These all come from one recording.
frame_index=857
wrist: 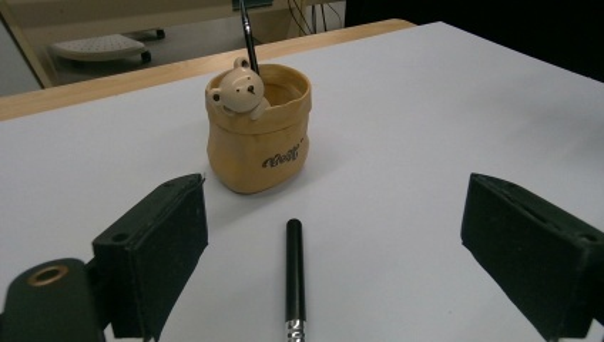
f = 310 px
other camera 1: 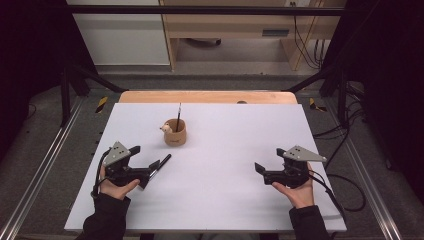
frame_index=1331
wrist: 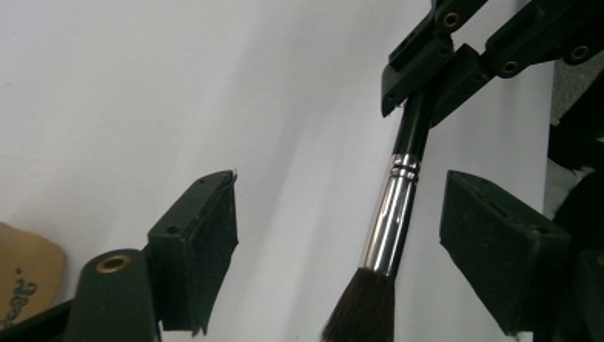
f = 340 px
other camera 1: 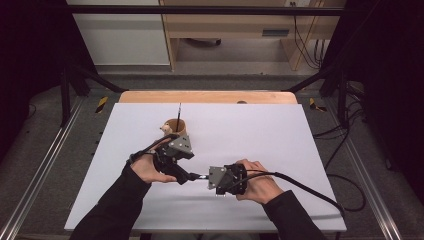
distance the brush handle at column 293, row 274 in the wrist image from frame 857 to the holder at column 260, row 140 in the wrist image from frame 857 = 4 in
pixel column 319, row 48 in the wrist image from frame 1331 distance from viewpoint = 11 in
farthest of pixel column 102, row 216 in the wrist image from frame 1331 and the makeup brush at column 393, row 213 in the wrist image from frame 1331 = pixel column 102, row 216 in the wrist image from frame 1331
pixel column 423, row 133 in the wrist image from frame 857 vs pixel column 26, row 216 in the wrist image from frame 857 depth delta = 4 in
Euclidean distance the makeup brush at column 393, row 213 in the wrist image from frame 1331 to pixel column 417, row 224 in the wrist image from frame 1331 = 4 in
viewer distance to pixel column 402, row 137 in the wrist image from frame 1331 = 5 in
